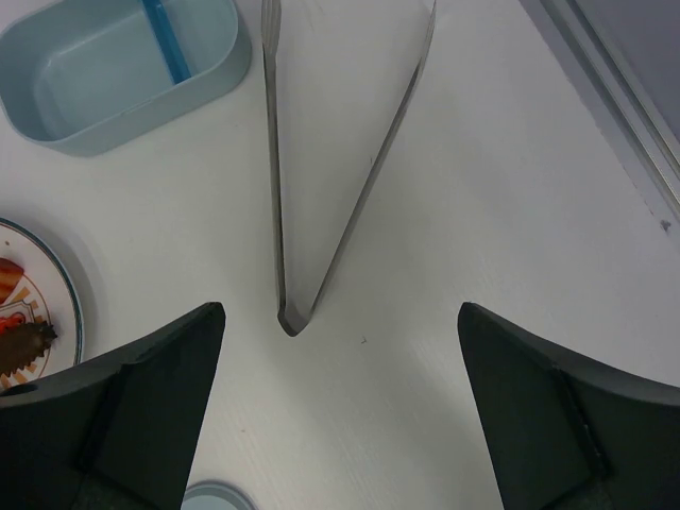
Question: Would the pale-blue translucent lunch box @ (98,71) be right of centre in a horizontally flipped copy of this image?
Answer: Yes

Question: Would rotating the camera to the left push the plate @ (44,296) further from the centre of view?
Answer: No

